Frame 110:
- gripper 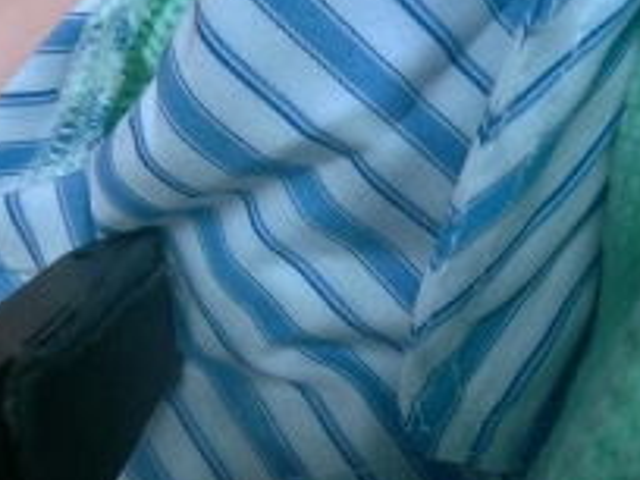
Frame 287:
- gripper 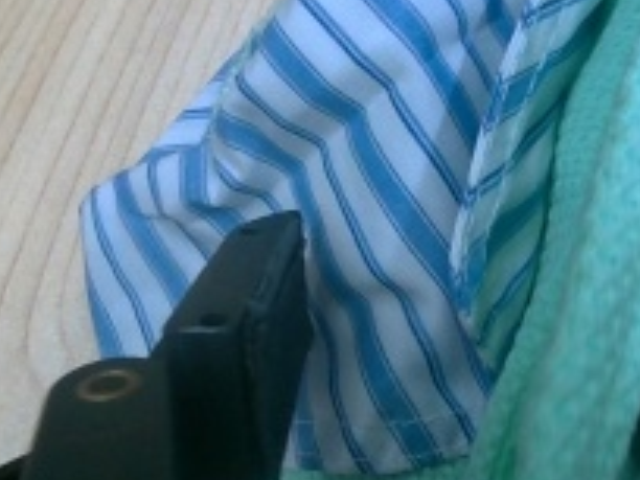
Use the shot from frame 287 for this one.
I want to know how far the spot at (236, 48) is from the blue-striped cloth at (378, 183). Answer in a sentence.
That's roughly 68 mm.
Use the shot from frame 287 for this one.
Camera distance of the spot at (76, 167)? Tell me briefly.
Maybe 150 mm.
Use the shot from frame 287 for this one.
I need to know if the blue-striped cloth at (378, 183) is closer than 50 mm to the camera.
nope
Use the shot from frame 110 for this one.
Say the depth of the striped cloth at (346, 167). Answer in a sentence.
The striped cloth at (346, 167) sits about 84 mm away.
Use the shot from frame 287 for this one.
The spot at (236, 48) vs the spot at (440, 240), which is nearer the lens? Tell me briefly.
The spot at (440, 240), by the look of it.
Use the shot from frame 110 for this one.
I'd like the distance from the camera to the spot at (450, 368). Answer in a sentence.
I'd say 80 mm.
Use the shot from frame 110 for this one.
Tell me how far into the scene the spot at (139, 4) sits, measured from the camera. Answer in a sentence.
The camera is 103 mm from the spot at (139, 4).
